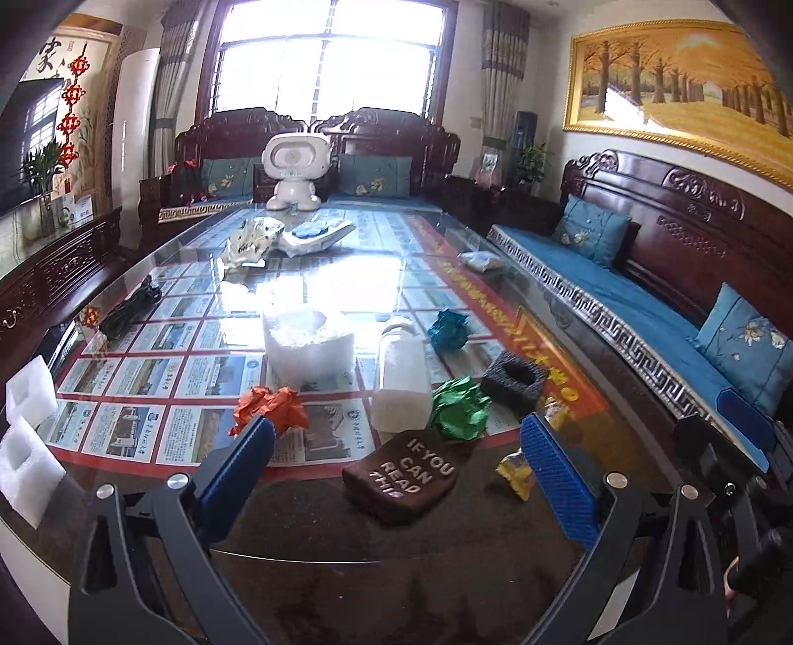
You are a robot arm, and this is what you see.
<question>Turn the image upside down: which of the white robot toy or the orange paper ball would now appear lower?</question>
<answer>the white robot toy</answer>
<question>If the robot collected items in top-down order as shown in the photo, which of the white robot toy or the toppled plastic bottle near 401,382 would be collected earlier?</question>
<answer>the white robot toy</answer>
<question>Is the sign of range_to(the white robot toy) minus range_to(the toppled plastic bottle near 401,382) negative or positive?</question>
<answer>positive</answer>
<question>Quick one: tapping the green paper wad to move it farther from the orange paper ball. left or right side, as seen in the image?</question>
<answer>left</answer>
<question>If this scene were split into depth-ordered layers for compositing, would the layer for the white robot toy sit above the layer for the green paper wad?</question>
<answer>no</answer>
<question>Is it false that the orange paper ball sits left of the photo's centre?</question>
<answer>no</answer>
